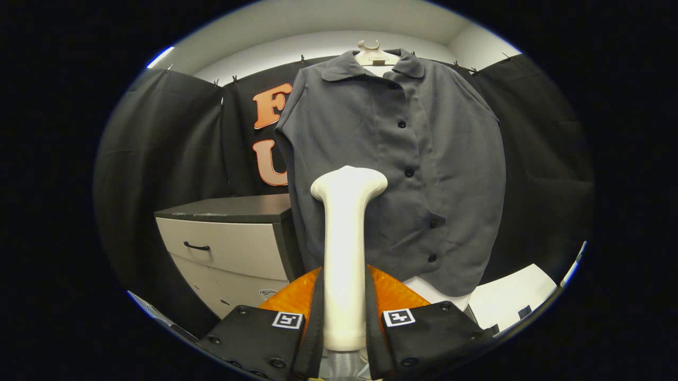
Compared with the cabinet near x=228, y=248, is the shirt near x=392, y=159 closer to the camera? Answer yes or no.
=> yes
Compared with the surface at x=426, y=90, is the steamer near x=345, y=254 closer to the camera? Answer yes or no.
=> yes
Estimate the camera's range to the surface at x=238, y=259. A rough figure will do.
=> 33 centimeters
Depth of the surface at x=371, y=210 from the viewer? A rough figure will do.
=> 29 centimeters
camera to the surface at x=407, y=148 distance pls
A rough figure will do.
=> 27 centimeters
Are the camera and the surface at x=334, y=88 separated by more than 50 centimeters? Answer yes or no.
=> no
